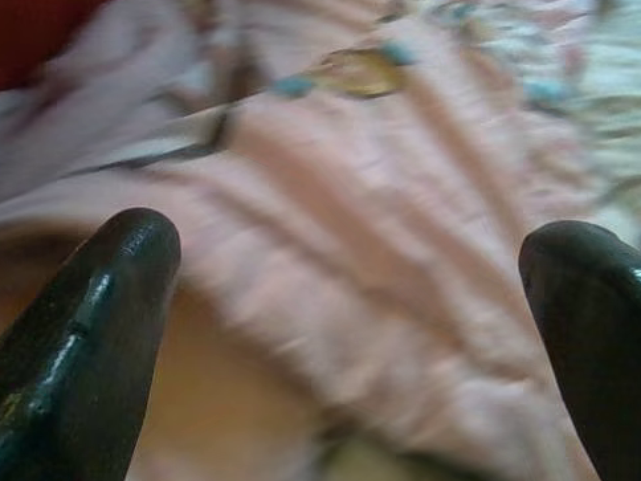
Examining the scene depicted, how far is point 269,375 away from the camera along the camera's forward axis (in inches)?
8.53

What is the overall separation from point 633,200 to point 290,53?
0.974ft

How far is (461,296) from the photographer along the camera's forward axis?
259 mm

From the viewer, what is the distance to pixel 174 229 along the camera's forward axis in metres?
0.101

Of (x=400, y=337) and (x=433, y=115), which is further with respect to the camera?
(x=433, y=115)

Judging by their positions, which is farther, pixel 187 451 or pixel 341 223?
pixel 341 223

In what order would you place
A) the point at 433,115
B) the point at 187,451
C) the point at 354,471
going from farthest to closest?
the point at 433,115, the point at 354,471, the point at 187,451

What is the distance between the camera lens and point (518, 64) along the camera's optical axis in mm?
429

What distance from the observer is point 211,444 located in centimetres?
20.1

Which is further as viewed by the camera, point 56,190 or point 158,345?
point 56,190

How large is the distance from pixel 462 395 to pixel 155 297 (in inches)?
7.05

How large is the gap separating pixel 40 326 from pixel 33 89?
348 mm

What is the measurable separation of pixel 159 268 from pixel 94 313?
2.4 centimetres

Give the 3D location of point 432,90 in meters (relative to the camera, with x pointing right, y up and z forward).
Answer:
(0.080, 0.109, 0.379)

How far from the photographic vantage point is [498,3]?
0.532 metres

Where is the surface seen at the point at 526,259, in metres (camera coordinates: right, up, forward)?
(0.038, -0.003, 0.099)

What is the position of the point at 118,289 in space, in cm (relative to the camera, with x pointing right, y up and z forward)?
(-2.8, -0.7, 7.3)

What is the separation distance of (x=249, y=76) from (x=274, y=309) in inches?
9.67

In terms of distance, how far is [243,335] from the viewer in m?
0.211

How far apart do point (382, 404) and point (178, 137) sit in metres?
0.161

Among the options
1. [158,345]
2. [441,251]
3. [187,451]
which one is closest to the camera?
[158,345]

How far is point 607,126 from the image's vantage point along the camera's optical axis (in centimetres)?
46.4

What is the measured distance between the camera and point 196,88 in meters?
0.336
